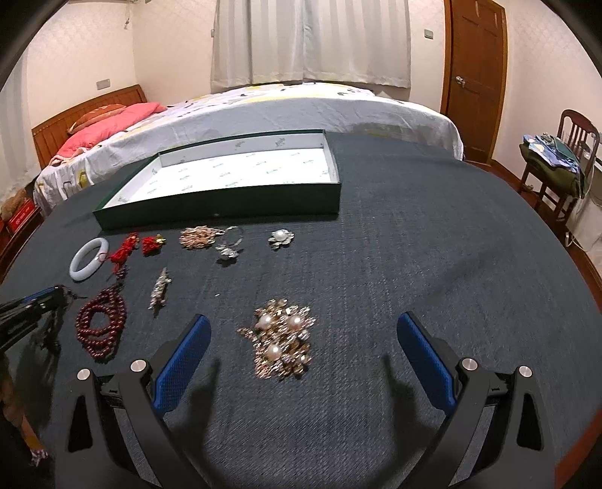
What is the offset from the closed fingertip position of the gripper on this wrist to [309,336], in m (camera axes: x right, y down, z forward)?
(0.002, 0.015, 0.007)

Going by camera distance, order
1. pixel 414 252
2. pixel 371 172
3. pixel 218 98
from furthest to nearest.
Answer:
pixel 218 98
pixel 371 172
pixel 414 252

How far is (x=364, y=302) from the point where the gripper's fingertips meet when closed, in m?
0.046

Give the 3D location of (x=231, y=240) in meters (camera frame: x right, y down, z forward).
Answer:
(-0.068, -0.012, 0.207)

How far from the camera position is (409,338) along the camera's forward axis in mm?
94

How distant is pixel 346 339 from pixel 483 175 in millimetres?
405

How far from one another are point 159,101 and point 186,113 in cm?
160.7

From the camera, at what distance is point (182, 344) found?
3.14 inches

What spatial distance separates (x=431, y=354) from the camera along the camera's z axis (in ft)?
0.240

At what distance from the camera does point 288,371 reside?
120 mm

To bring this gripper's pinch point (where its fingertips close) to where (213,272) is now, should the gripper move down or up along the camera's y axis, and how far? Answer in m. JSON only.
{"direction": "up", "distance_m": 0.020}

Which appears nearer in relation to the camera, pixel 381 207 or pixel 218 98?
pixel 381 207

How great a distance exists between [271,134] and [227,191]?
212 mm

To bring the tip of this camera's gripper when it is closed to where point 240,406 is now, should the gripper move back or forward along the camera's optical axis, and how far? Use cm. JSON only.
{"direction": "back", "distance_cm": 2.5}

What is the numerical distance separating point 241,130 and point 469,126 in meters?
2.298

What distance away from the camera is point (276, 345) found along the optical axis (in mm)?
129

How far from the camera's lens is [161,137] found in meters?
0.551

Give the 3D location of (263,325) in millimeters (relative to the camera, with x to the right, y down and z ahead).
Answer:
(-25, 45, 136)

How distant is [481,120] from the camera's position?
4.980ft

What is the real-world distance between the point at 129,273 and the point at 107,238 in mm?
107

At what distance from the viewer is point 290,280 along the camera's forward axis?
0.558ft

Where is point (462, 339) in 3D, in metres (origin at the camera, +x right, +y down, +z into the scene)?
(0.108, 0.059, 0.122)

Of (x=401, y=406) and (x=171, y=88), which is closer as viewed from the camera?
(x=401, y=406)

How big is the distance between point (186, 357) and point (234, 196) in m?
0.164

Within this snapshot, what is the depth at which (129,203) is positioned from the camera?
210 millimetres

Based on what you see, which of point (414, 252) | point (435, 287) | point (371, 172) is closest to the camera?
point (435, 287)
